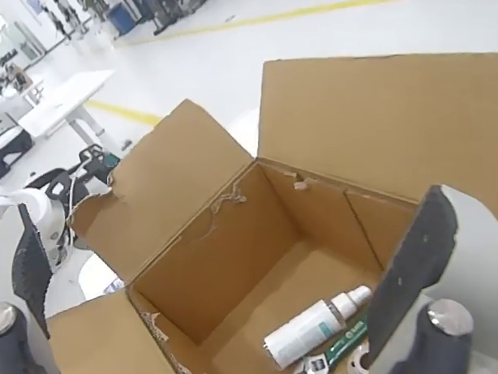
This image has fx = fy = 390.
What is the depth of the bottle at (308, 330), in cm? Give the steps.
Physical size ≈ 13.7 cm
Edge pixels: (270, 356), (370, 289)
Size in pixels = √((370 - 270)² + (356 - 289)²) = 120 px
Depth = focal length · physical size / size in pixels = 390 · 13.7 / 120 = 44.5 cm
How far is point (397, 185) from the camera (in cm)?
34.0
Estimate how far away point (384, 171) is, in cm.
35.0
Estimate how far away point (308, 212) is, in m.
0.513
